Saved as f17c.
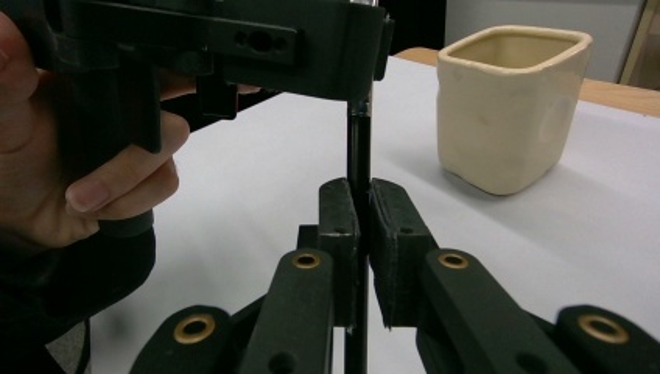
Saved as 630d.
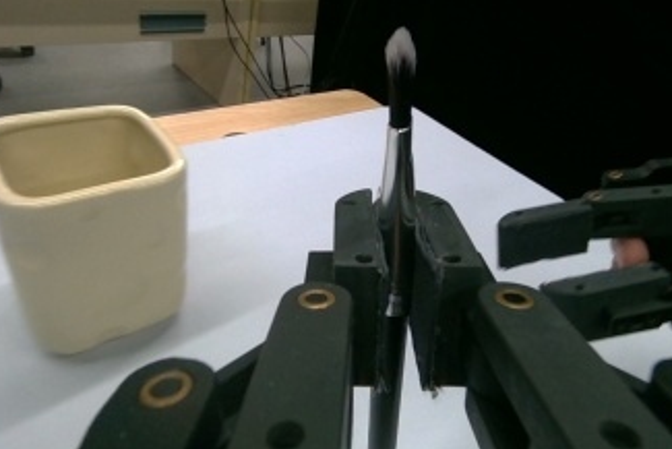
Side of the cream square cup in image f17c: right.
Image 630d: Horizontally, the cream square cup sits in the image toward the left.
